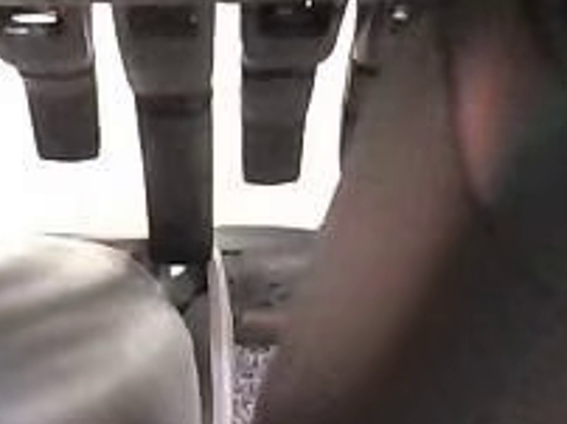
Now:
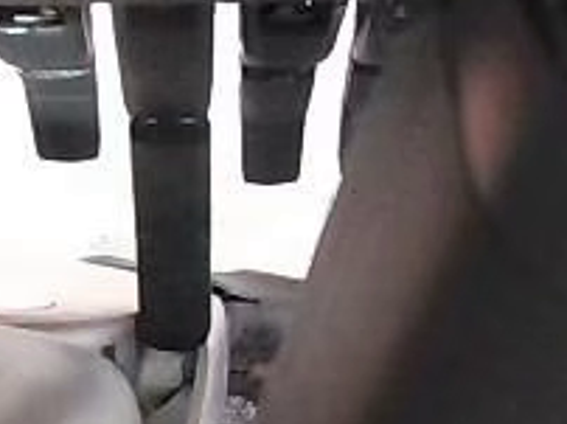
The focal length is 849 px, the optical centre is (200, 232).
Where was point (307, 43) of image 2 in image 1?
on the gripper
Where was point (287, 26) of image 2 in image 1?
on the gripper
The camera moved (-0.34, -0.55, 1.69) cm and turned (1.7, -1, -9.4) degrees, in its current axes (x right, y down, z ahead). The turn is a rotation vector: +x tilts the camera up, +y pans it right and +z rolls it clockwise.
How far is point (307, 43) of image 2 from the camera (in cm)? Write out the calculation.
In image 1: it moves with the camera, so can't triangulate
Depth by eye ≈ 15.0 cm
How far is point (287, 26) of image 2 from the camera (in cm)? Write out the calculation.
In image 1: it moves with the camera, so can't triangulate
Depth by eye ≈ 14.7 cm
